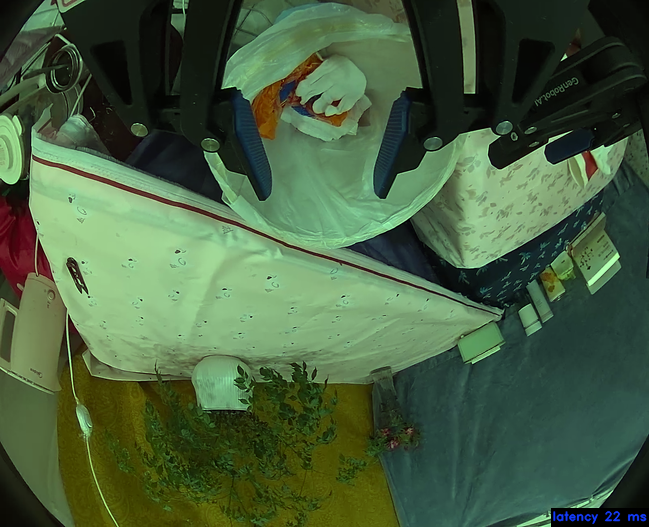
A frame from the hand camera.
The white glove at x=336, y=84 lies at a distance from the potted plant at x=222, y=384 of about 0.619 m.
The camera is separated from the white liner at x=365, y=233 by 0.312 m.
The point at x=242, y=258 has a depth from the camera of 0.270 m.
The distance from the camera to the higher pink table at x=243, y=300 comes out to 0.348 m.
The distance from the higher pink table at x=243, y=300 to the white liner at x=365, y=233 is 0.195 m.
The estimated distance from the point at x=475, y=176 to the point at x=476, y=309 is 0.540 m.
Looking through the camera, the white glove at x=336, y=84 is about 0.307 m away.
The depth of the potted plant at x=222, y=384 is 0.480 m.
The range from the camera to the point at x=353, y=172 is 0.356 m.
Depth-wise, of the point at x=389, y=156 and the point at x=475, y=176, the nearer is the point at x=389, y=156.
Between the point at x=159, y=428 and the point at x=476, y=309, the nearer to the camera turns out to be the point at x=159, y=428.
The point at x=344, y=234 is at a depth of 0.314 m.
